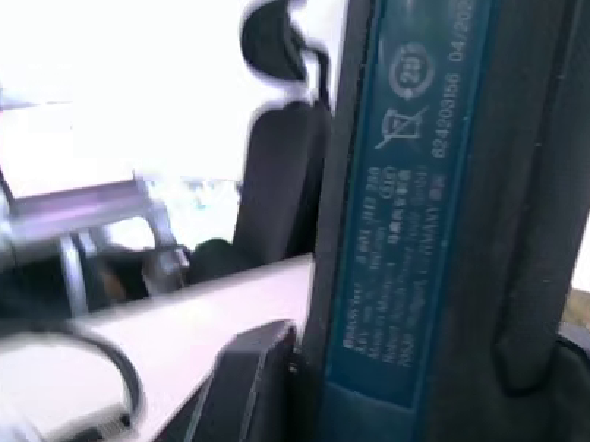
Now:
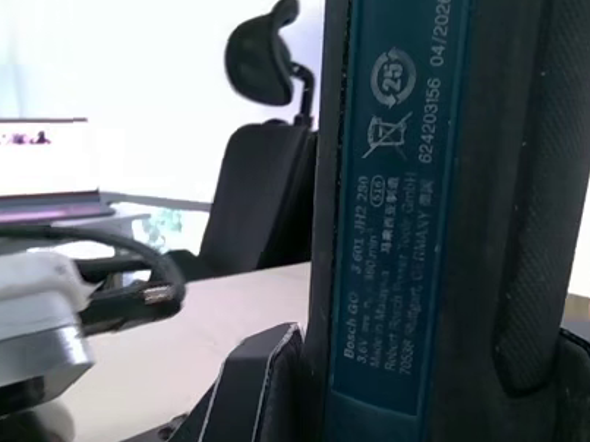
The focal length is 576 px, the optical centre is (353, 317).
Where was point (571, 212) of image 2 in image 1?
on the gripper
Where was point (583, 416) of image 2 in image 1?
on the gripper
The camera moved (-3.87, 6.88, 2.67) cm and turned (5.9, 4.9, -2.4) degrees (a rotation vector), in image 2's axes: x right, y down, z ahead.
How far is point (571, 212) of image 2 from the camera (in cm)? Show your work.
In image 1: it moves with the camera, so can't triangulate
Estimated depth ≈ 6.9 cm
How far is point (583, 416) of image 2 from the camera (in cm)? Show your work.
In image 1: it moves with the camera, so can't triangulate
Estimated depth ≈ 7.2 cm
